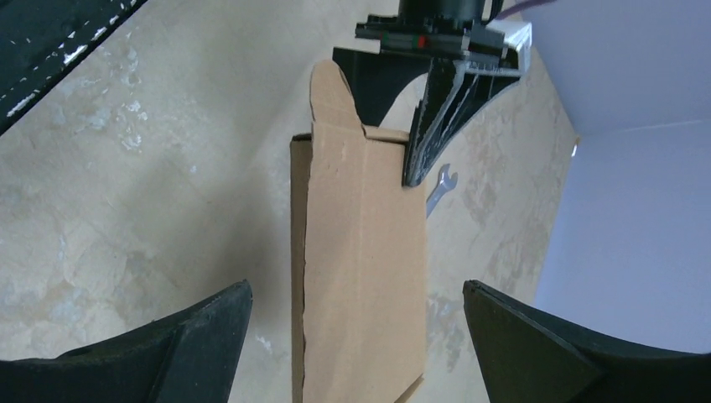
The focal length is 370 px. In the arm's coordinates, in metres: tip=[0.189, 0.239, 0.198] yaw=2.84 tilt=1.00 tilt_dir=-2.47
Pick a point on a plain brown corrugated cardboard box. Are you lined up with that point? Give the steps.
Plain brown corrugated cardboard box: at (359, 237)
Spot straight below the gripper: (321, 261)
Offset right in the picture ≈ 0.029 m
Offset up in the picture ≈ 0.008 m
Picture right, in the arm's axes = (cos(yaw), sin(yaw)) = (cos(2.84), sin(2.84)) = (-0.955, 0.297)
Picture up, in the arm's axes = (-sin(yaw), cos(yaw)) = (-0.297, -0.955)
Move = offset right · picture right + offset up · picture up = 0.029 · (-0.955, 0.297) + 0.008 · (-0.297, -0.955) = (-0.030, 0.001) m
Target = tip + move = (0.189, 0.239) + (-0.030, 0.001) = (0.159, 0.240) m
Distance to move = √((-0.030)² + 0.001²) = 0.030 m
Lined up (within 0.02 m)? 0.030 ≥ 0.02, so no
